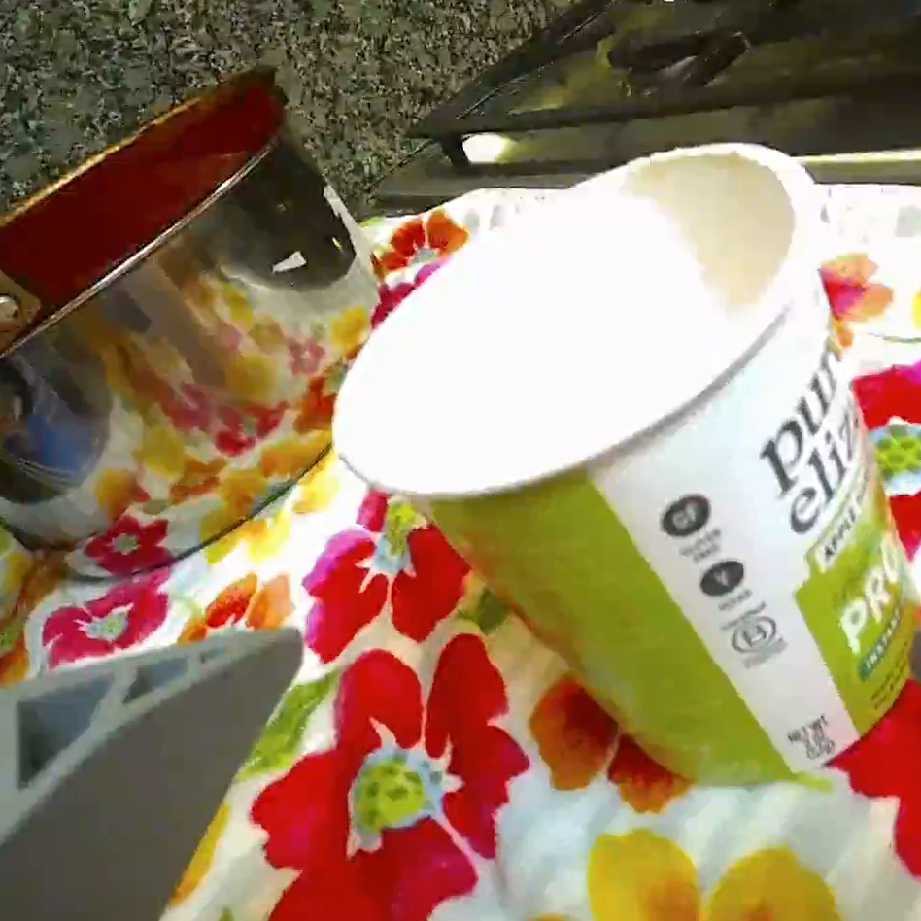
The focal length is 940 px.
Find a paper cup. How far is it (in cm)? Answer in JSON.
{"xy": [667, 306], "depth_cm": 17.8}
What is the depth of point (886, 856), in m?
0.151
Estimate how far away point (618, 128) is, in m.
0.475
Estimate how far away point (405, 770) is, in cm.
21.0
